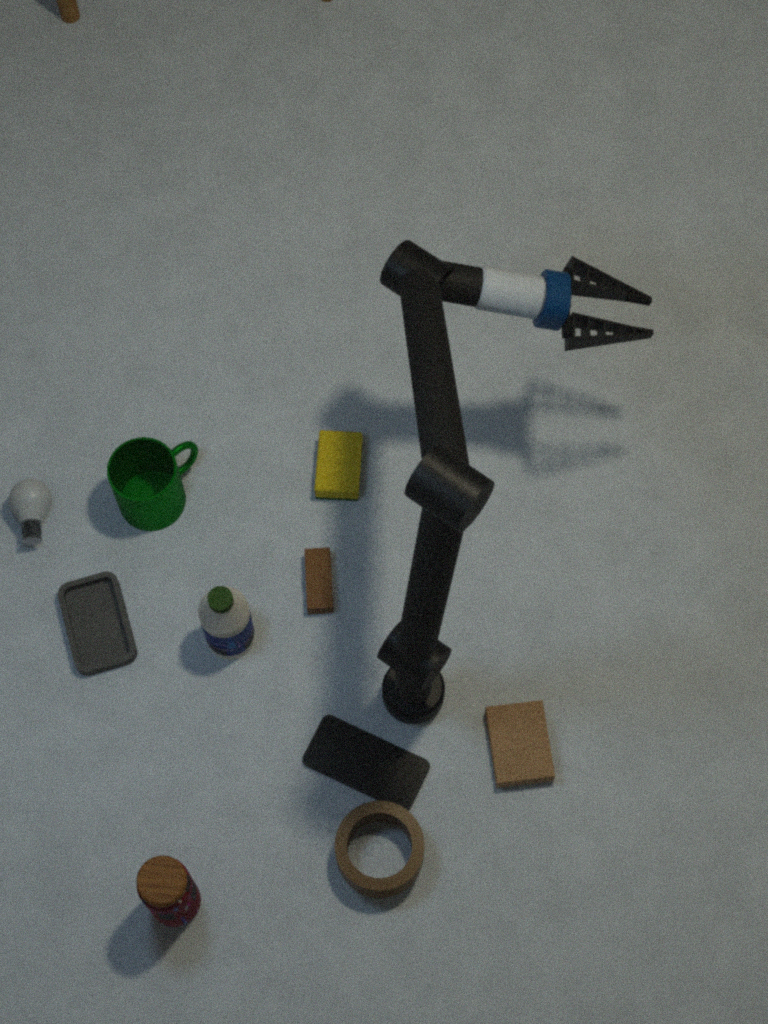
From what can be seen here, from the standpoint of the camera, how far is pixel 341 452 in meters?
2.16

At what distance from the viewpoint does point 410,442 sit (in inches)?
86.63

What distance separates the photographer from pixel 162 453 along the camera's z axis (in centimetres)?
212.2

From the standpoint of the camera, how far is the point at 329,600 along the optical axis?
209.1 centimetres

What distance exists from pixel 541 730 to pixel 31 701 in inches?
24.66

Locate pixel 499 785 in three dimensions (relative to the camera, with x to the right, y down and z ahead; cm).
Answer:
(13.8, 32.8, 200.9)

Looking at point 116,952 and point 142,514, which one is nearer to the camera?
point 116,952

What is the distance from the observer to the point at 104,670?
2.08m

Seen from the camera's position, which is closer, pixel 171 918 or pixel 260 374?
pixel 171 918

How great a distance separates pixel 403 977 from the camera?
193.4 cm

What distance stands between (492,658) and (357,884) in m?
0.34

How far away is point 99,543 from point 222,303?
1.248 feet

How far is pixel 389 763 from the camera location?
2024mm

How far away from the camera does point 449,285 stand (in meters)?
1.86

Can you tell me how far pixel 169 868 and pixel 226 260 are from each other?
87.2 centimetres

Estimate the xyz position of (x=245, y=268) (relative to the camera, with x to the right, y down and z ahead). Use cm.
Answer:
(-19.0, -33.5, 230.6)

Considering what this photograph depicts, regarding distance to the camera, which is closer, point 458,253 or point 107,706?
point 107,706
